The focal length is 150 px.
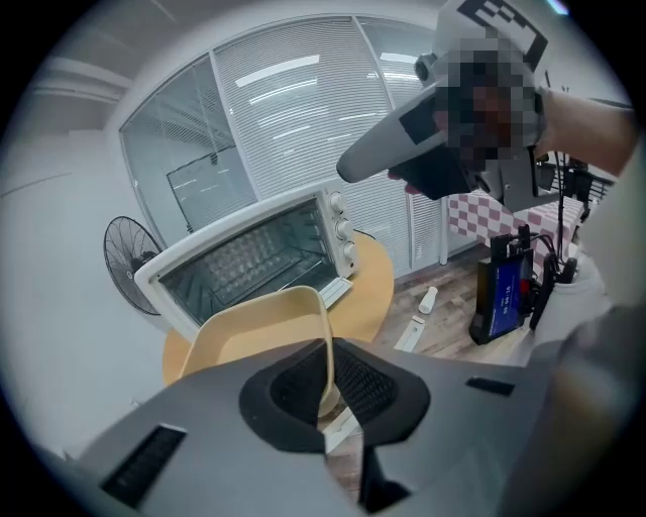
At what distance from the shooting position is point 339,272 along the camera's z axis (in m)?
0.393

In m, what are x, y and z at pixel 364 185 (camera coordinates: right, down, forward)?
(0.283, -0.538, 1.036)

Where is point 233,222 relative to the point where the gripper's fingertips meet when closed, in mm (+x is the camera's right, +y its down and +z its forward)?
(-145, -106, 91)

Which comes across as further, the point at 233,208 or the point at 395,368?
the point at 233,208

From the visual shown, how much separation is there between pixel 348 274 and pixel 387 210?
3.121 ft

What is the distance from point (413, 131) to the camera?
66 millimetres

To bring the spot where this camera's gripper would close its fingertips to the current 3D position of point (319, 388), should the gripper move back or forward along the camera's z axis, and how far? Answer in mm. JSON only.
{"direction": "back", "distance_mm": 22}

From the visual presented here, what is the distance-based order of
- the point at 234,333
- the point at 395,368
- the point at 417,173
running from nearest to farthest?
the point at 395,368
the point at 417,173
the point at 234,333

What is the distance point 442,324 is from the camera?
87.3 cm

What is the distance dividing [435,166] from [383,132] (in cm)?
6.0

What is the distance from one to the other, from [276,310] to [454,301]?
1.402 meters

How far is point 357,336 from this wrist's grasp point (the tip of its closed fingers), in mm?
192

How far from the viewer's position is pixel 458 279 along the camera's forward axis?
3.800 ft

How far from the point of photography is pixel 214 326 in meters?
0.148

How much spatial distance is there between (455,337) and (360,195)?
1201 mm

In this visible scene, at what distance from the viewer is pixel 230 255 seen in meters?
0.417

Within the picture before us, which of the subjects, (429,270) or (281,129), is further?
(429,270)

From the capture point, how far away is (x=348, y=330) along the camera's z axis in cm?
28.6

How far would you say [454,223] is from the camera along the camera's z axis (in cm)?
101.7

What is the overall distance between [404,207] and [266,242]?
3.723 ft

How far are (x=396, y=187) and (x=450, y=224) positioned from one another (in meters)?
0.579

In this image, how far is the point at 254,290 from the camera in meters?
0.462

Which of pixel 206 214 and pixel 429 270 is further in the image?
pixel 429 270

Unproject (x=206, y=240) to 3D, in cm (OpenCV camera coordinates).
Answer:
(-16.9, -2.5, 18.1)

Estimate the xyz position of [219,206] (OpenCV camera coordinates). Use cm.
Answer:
(-82.8, -40.4, 100.6)

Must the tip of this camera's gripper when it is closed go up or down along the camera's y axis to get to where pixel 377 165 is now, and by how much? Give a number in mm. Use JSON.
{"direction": "up", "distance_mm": 119}

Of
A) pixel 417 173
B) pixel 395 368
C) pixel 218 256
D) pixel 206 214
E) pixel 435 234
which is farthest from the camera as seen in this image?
pixel 435 234
